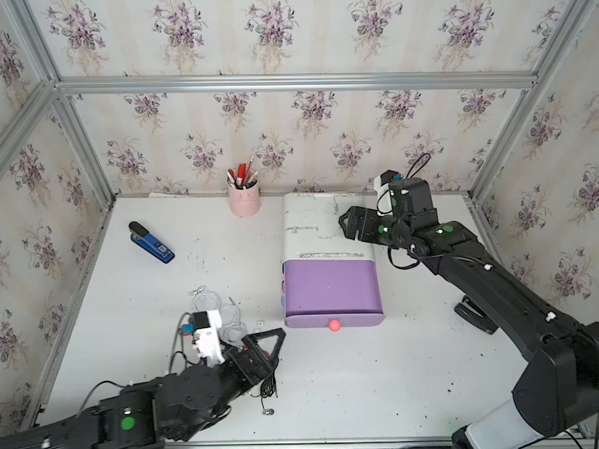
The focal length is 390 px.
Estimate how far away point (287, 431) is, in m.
0.800
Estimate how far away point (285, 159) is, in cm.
118.0
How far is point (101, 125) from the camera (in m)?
1.072
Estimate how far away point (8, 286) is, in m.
0.824
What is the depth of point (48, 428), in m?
0.490
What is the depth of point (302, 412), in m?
0.821
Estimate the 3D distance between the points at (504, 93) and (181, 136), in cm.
88.3
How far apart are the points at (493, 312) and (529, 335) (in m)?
0.058
